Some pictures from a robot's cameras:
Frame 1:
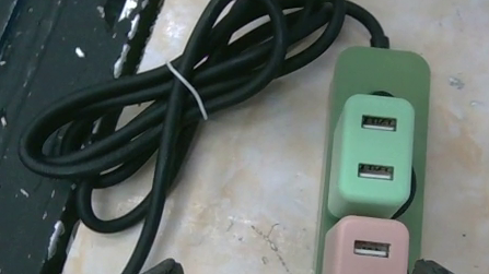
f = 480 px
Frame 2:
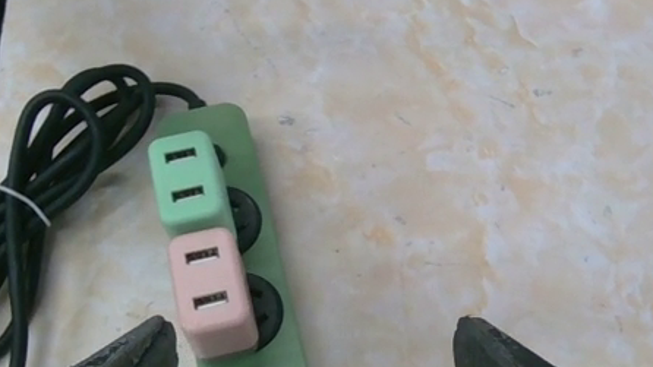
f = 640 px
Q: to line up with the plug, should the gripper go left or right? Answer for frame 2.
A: Left
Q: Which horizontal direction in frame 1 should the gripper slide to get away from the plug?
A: Left
